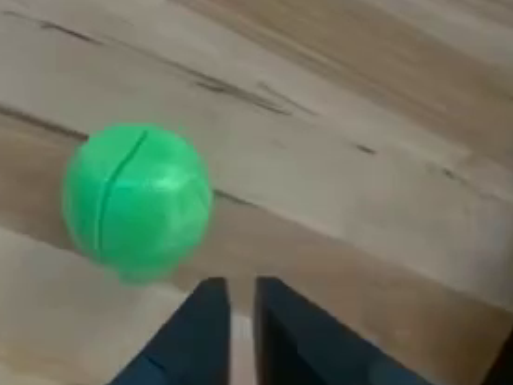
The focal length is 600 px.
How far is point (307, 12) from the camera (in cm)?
22.3
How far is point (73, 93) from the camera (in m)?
0.215
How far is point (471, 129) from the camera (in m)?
0.245
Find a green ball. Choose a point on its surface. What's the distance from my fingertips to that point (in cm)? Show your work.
Where the fingertips would meet: at (241, 302), depth ~ 10.9 cm
Green ball: at (138, 201), depth ~ 17.9 cm
Ahead = object depth - fingertip depth = 17.9 - 10.9 = 7.0 cm
Right of the fingertips ~ -2.4 cm
Down from the fingertips ~ -1.8 cm
Distance = sqrt(ahead**2 + right**2 + down**2) = sqrt(7.0**2 + (-2.4)**2 + (-1.8)**2) = 7.6 cm
